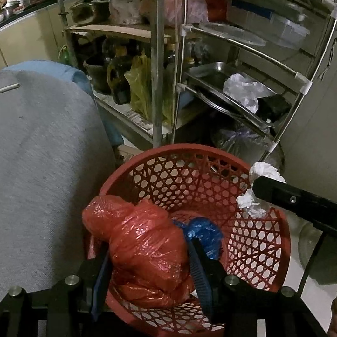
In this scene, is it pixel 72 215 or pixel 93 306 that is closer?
pixel 93 306

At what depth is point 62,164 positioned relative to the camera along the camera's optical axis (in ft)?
0.568

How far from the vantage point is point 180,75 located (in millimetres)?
517

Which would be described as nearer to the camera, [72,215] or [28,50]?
[72,215]

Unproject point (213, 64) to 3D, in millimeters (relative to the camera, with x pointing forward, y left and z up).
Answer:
(578, -158, 354)

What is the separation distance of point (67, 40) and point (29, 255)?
105.9cm

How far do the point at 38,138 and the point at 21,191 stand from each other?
0.234 ft

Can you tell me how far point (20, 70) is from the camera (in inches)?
12.96

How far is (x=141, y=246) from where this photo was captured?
0.289 feet

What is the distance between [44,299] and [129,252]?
4.7 cm

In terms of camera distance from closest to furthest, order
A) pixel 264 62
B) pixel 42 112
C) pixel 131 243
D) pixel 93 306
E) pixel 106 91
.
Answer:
pixel 93 306
pixel 131 243
pixel 42 112
pixel 264 62
pixel 106 91

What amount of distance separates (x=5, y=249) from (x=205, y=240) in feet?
0.810

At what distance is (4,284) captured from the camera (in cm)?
10.0

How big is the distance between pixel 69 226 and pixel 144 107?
0.646m

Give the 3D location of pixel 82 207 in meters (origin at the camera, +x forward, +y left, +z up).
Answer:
(0.176, 0.084, -0.037)

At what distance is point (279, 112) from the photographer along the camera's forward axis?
0.417m

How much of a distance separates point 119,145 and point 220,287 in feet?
1.307

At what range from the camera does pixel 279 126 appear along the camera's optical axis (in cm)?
40.5

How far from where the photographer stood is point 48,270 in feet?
0.383

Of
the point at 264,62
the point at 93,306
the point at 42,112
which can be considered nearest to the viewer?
the point at 93,306

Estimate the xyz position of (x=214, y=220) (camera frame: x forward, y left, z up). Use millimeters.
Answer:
(325, -81, -88)

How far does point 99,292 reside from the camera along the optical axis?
0.068 m
